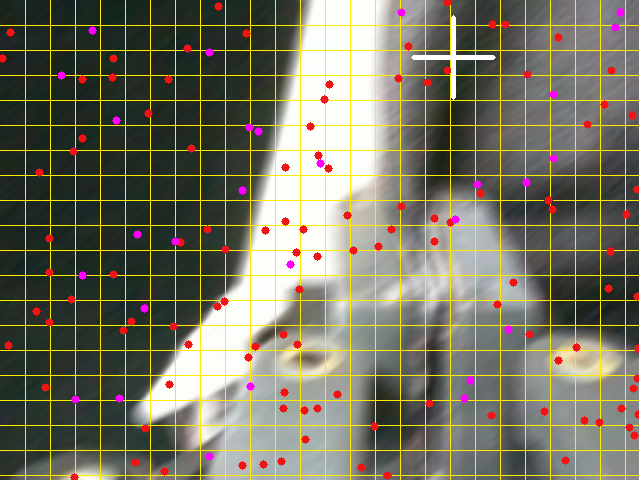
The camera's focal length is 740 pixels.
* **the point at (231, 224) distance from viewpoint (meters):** 1.46
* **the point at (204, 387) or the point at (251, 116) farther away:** point at (251, 116)
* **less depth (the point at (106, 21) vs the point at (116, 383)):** point at (106, 21)
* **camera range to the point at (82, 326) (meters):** 1.36
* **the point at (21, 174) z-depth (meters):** 1.23
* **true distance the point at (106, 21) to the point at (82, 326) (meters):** 0.54
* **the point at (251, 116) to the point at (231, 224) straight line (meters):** 0.22
